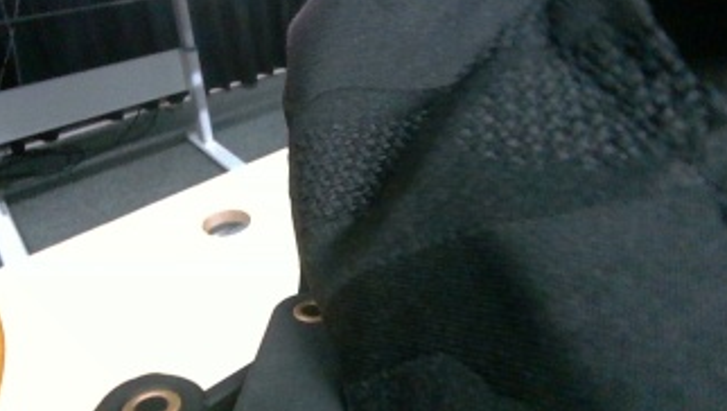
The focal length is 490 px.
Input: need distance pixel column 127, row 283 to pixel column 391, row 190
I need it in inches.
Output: Approximately 16.3 inches.
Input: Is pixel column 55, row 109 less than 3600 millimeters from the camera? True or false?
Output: True.
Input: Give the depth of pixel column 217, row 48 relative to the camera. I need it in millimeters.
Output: Maybe 2243 millimeters.
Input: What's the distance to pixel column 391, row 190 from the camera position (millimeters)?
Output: I'd estimate 69 millimeters.
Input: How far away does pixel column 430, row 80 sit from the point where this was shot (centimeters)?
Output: Looks like 7.1 centimeters.
